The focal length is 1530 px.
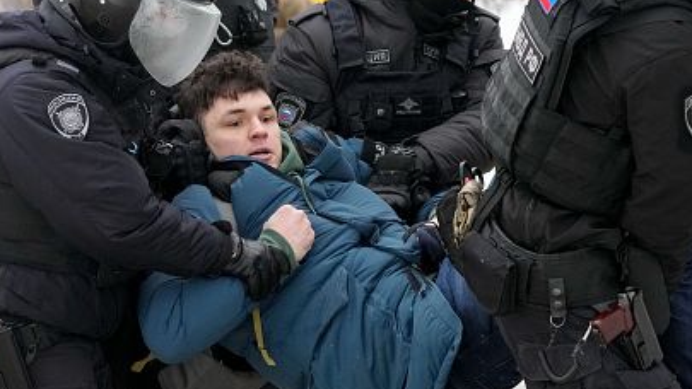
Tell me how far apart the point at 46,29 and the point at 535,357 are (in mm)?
1356

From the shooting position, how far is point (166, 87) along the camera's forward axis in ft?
12.4

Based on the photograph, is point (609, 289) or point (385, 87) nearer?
point (609, 289)

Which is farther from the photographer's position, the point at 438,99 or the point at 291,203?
the point at 438,99

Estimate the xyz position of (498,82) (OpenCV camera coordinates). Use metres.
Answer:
(0.34, -0.25, 3.39)

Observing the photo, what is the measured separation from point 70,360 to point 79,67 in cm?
68

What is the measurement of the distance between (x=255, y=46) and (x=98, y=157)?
153cm

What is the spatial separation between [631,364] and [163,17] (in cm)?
133

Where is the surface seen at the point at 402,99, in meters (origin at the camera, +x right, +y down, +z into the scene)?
(0.17, -0.28, 4.59)

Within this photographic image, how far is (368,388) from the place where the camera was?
11.8ft

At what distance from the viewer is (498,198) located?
3414 millimetres

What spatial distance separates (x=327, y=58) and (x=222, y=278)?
112 cm

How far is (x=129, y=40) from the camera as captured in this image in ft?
11.8

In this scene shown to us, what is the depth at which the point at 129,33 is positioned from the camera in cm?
357

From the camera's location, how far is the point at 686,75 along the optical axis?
3.02 metres

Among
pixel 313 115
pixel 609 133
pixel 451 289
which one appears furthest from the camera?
pixel 313 115

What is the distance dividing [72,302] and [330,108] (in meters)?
1.24

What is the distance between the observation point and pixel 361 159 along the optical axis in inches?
171

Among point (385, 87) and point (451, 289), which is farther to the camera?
point (385, 87)

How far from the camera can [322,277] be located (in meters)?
3.72

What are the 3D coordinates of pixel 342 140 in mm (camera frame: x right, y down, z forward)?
(-9, -150, 4287)

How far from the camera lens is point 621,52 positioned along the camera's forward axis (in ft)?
10.1

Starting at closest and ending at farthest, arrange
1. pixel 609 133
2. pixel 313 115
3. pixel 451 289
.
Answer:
1. pixel 609 133
2. pixel 451 289
3. pixel 313 115
